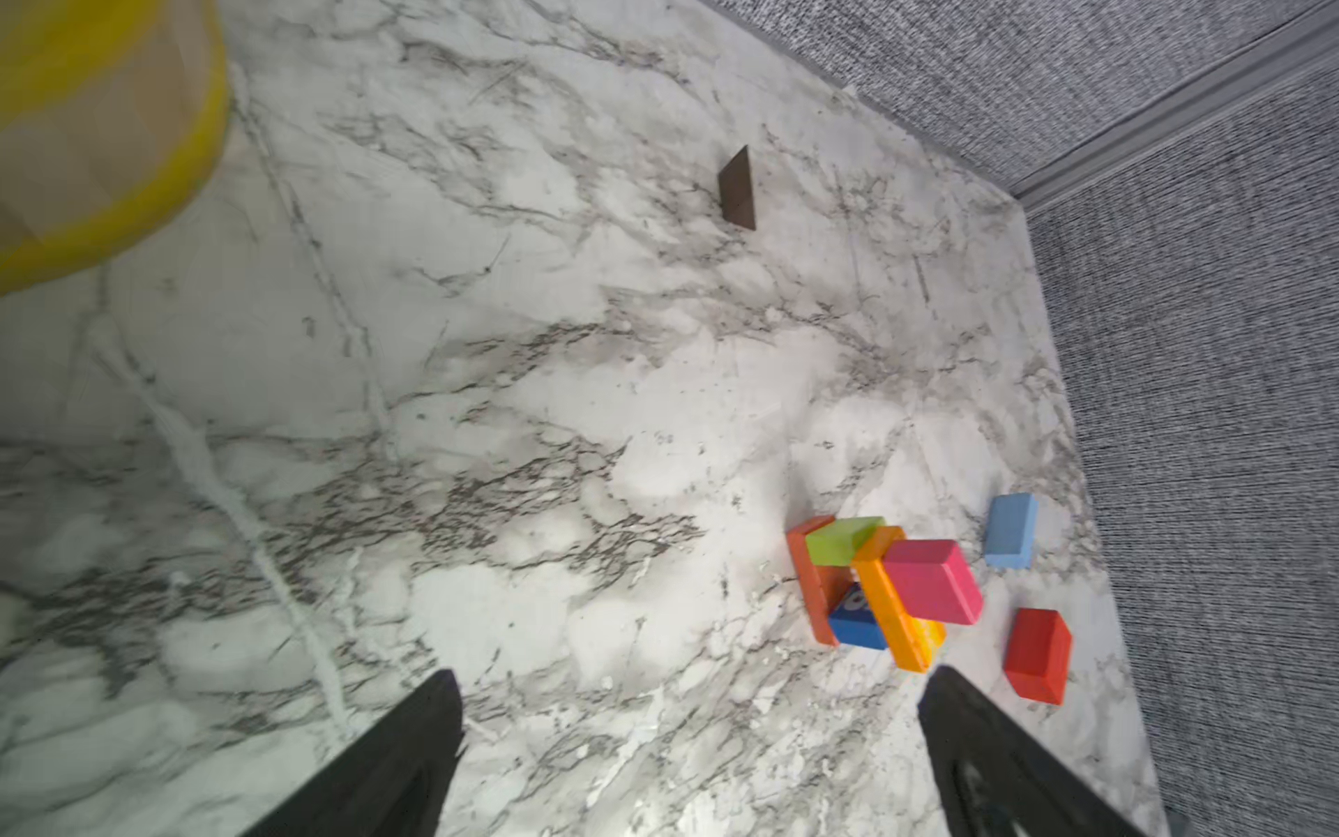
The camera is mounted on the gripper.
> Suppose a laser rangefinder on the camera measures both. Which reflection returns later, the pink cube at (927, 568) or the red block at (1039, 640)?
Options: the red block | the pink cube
the red block
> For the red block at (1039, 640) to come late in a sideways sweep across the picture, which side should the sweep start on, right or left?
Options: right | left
left
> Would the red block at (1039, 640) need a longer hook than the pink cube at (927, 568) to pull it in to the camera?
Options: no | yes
yes
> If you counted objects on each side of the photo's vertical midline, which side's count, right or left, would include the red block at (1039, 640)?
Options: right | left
right
